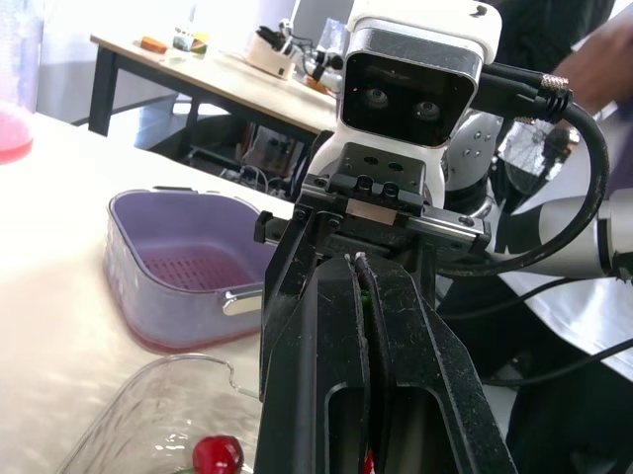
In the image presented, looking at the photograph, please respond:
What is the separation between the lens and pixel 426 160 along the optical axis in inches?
5.92

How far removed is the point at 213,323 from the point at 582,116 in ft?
0.876

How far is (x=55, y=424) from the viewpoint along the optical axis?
0.227 m

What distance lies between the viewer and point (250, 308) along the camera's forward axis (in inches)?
12.03

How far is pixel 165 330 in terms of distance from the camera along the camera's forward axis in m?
0.288

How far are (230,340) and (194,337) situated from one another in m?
0.038

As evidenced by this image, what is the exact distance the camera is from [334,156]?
0.523 feet

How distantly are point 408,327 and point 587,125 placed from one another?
0.102 metres

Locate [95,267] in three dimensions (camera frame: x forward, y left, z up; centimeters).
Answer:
(35.3, 20.6, -2.3)

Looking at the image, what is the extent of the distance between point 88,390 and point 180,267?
0.485 feet

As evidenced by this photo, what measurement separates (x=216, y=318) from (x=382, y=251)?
0.622 ft

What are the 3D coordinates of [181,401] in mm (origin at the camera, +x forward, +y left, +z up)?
(268, 96, -110)

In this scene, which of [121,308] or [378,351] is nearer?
[378,351]

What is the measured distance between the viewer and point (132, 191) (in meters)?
0.347

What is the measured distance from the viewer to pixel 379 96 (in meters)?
0.127

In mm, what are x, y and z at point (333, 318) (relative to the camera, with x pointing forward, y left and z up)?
(66, -2, -13)

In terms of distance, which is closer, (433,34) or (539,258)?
(433,34)

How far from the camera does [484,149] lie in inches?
10.36

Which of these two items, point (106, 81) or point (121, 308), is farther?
point (106, 81)

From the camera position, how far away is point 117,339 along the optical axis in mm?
297

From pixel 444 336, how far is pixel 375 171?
0.282 feet

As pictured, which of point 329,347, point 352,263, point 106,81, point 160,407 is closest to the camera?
point 329,347

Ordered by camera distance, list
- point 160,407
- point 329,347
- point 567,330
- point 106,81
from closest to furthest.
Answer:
point 329,347 → point 160,407 → point 567,330 → point 106,81
